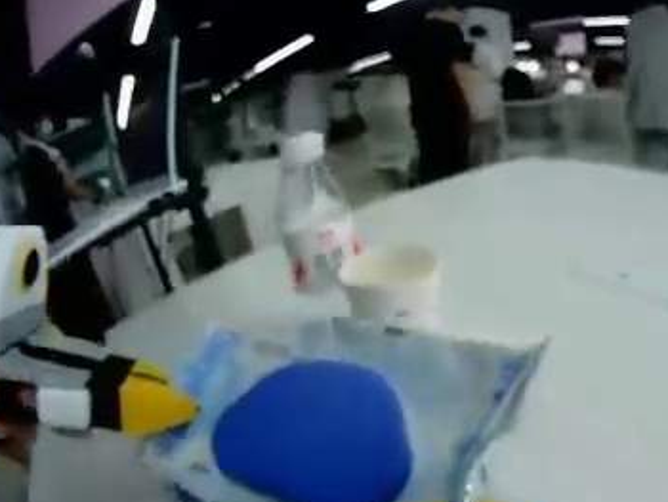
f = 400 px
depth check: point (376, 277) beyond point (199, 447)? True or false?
True
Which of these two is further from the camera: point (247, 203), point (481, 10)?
point (481, 10)
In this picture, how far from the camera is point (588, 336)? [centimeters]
26.2
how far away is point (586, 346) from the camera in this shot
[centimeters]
25.2
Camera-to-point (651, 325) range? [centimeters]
24.9
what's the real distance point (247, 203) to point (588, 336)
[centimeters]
186.8
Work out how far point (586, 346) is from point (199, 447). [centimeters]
27.5
